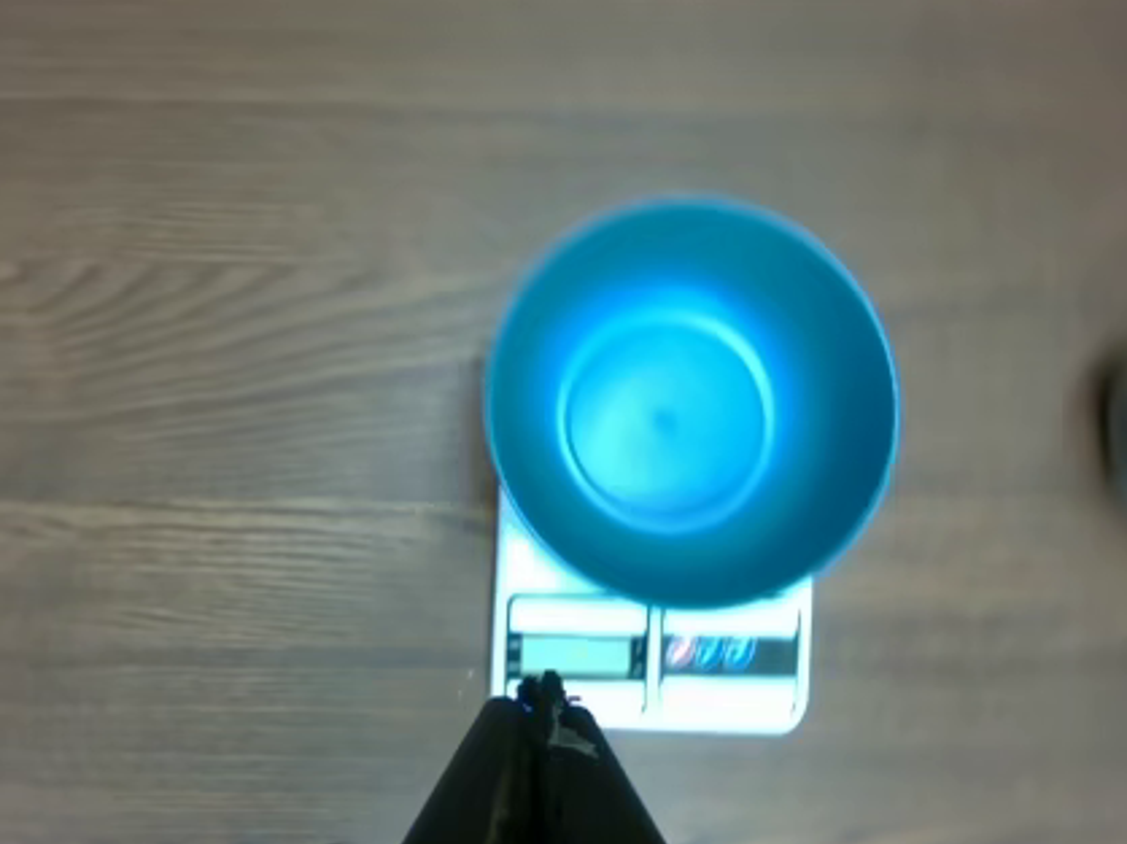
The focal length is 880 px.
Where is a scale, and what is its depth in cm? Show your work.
Position in the image: (667, 670)
Edges: (493, 594), (808, 680)
Span in pixels = sqrt((808 - 493)^2 + (680 - 594)^2) = 327 px
Actual span ≈ 15.9 cm
Distance from the camera = focal length * actual span / span in pixels = 880 * 15.9 / 327 = 42.8 cm
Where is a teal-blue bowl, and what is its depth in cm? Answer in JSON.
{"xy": [691, 378], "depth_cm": 42.2}
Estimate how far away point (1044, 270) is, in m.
0.475
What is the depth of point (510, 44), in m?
0.473
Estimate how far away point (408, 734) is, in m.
0.427
